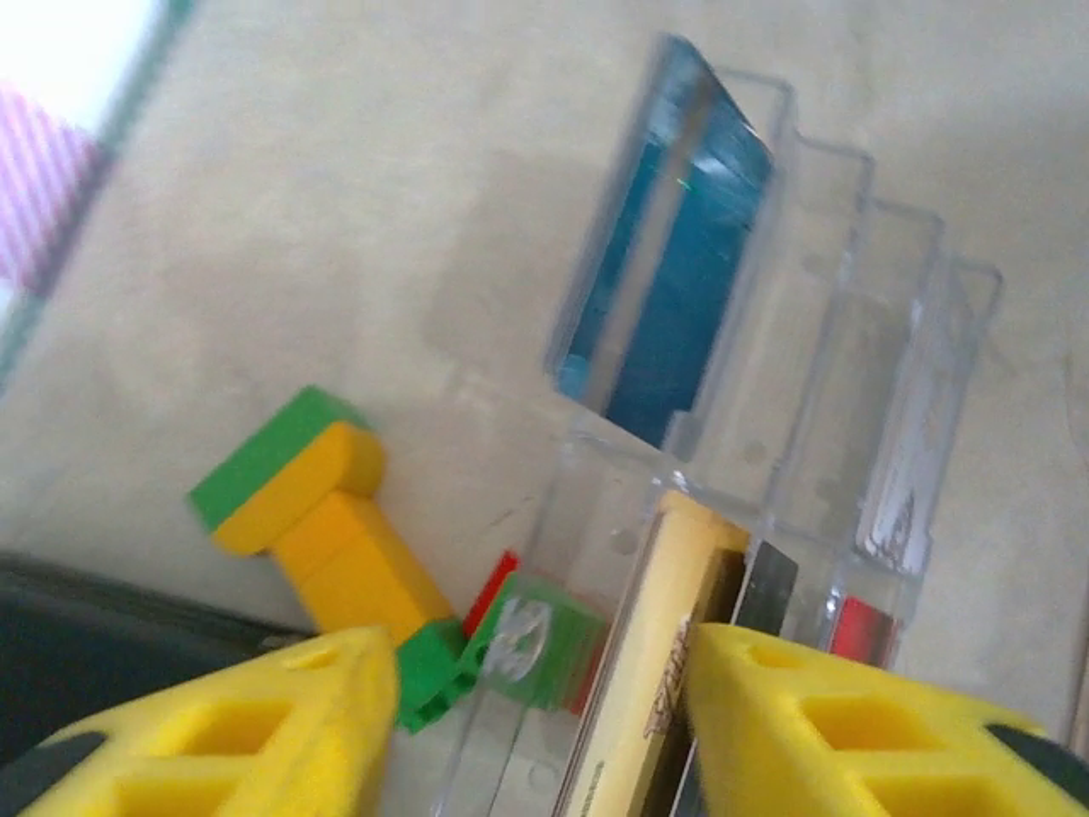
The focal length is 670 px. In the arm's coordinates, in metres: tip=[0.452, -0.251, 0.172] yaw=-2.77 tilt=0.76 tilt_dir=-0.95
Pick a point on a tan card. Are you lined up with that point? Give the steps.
Tan card: at (655, 683)
Spot straight below the gripper: (596, 642)
Error right in the picture ≈ 0.012 m
Error up in the picture ≈ -0.009 m
Picture right, in the arm's axes = (cos(yaw), sin(yaw)) = (cos(-2.77), sin(-2.77)) = (-0.932, -0.363)
Picture up, in the arm's axes = (-sin(yaw), cos(yaw)) = (0.363, -0.932)
Move = error right · picture right + error up · picture up = 0.012 · (-0.932, -0.363) + (-0.009) · (0.363, -0.932) = (-0.014, 0.004) m
New position = tip + move = (0.452, -0.251) + (-0.014, 0.004) = (0.438, -0.247) m
Length of the move = √((-0.014)² + 0.004²) = 0.015 m
Lined up (within 0.02 m)? 0.015 < 0.02, so yes
